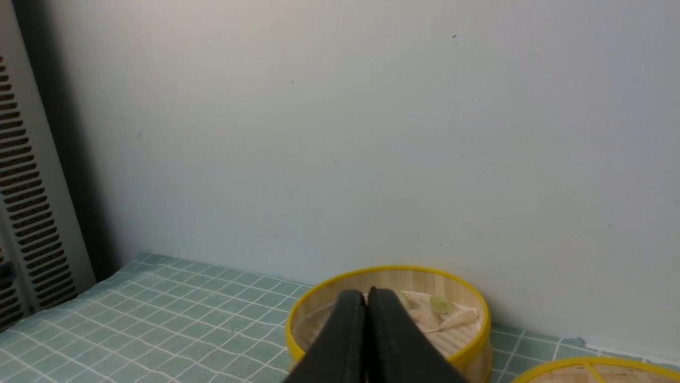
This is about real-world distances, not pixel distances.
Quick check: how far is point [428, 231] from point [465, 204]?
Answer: Close to 7.4 centimetres.
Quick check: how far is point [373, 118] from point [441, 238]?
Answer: Close to 19.6 centimetres.
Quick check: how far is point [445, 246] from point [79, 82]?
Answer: Close to 86.9 centimetres.
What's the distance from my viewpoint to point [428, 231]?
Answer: I'd estimate 69.7 centimetres.
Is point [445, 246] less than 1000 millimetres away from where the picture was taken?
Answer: yes
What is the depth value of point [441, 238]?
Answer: Its depth is about 68.8 centimetres.
